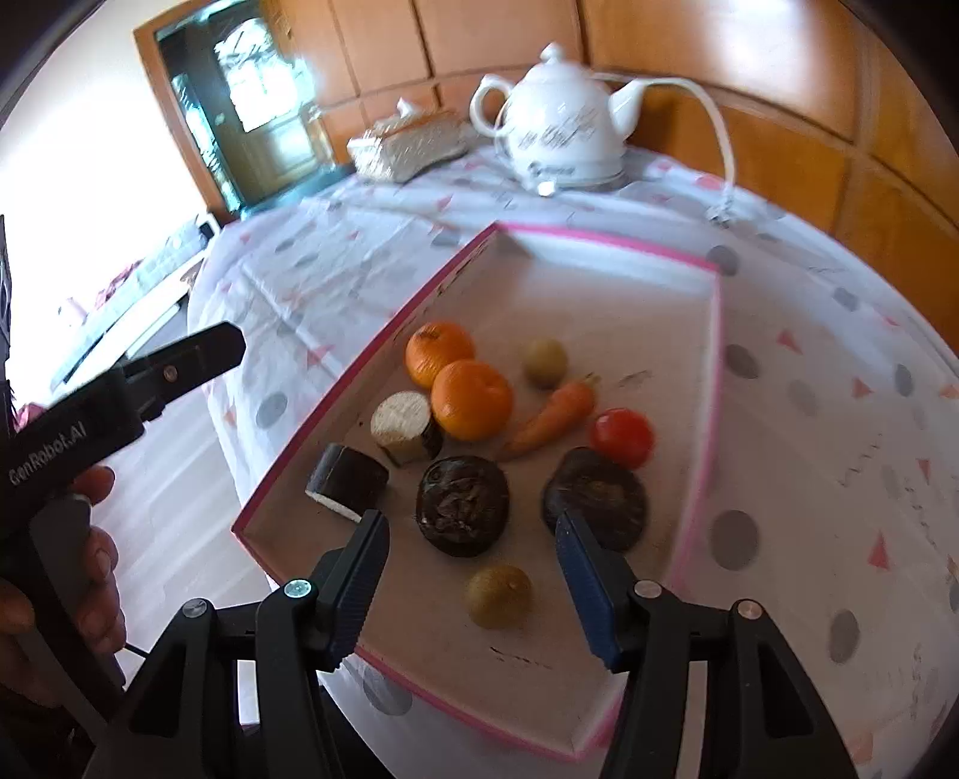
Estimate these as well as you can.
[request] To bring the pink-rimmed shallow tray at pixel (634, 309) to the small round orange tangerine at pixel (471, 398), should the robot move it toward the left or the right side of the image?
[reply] Left.
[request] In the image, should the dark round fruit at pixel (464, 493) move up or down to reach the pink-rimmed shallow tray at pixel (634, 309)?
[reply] Up.
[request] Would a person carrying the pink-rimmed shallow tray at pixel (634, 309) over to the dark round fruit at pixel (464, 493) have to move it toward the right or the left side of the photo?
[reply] Left.
